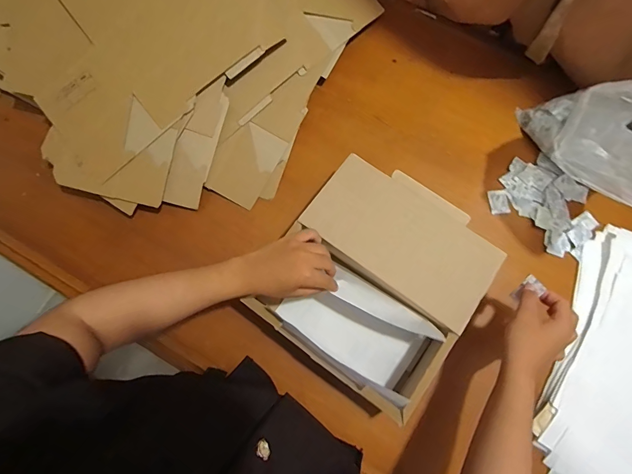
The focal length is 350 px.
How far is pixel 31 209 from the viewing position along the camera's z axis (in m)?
0.625

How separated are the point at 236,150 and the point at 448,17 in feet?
1.542

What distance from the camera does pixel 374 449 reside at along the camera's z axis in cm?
52.6

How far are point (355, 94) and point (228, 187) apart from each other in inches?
11.30

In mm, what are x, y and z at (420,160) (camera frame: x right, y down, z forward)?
(186, -136, 629)

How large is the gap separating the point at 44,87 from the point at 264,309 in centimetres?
49.7

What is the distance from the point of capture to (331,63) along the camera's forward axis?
24.47 inches

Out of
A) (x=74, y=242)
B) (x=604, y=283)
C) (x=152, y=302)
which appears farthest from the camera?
(x=74, y=242)

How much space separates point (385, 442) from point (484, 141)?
51.9cm

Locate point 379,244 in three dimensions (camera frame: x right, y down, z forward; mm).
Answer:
(93, 11, 523)

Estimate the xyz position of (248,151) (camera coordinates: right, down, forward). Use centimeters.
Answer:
(-11.7, -14.7, 61.0)

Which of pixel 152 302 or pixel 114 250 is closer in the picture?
pixel 152 302

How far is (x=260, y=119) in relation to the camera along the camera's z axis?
61.1 centimetres

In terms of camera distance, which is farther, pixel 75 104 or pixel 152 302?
pixel 75 104

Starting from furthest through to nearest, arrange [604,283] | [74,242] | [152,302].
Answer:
[74,242]
[604,283]
[152,302]

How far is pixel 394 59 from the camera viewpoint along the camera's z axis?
26.01 inches

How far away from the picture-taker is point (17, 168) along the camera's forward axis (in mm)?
638

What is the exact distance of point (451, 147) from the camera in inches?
24.72

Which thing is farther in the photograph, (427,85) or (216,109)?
(427,85)

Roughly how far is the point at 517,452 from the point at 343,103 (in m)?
0.563

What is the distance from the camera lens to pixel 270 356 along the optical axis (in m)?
0.579

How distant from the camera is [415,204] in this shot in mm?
525

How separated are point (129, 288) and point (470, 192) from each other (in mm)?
531
